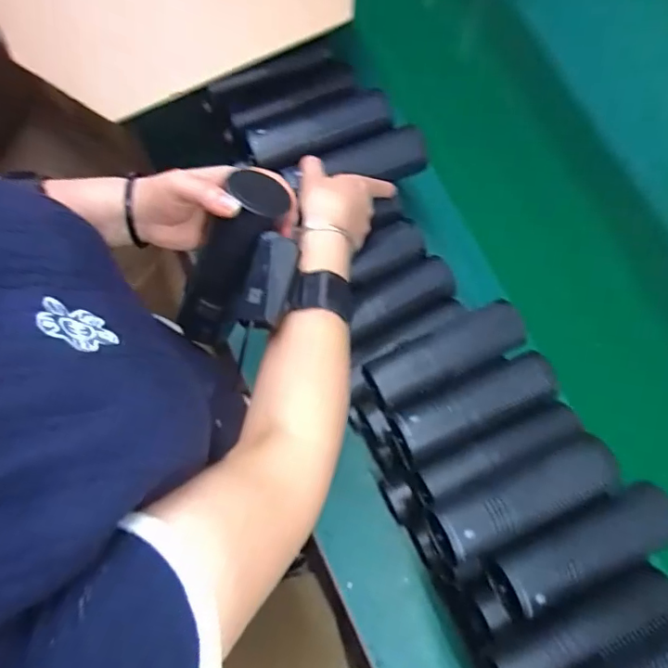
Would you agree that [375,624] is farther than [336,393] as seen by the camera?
Yes

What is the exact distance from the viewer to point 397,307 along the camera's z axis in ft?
1.902

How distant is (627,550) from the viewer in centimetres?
44.5

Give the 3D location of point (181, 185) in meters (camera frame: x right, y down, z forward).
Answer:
(-0.113, -0.111, 0.393)

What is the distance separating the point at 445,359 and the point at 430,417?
0.196ft

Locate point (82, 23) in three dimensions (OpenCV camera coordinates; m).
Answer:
(-0.310, -0.382, 0.653)

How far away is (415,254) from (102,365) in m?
0.418

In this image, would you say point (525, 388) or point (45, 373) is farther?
point (525, 388)

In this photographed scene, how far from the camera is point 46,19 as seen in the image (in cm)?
65.0

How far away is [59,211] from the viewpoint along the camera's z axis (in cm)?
30.1

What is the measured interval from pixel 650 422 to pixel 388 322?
516 millimetres

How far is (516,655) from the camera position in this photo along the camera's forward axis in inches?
16.27

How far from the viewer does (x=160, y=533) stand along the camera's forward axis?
22.8 centimetres

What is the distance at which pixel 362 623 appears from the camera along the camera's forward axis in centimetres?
59.0

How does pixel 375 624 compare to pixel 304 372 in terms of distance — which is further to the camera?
pixel 375 624

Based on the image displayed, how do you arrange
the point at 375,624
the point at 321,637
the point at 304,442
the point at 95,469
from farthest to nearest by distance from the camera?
the point at 321,637 → the point at 375,624 → the point at 304,442 → the point at 95,469

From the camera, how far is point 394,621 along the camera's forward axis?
23.16 inches

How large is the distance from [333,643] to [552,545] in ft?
1.907

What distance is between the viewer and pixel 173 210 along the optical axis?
414 mm

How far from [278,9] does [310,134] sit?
150 millimetres

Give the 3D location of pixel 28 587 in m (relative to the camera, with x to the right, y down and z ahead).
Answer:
(-0.099, 0.082, 0.171)

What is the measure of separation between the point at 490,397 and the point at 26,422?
1.360ft

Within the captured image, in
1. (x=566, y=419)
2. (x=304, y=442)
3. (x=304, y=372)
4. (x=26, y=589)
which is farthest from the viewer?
(x=566, y=419)
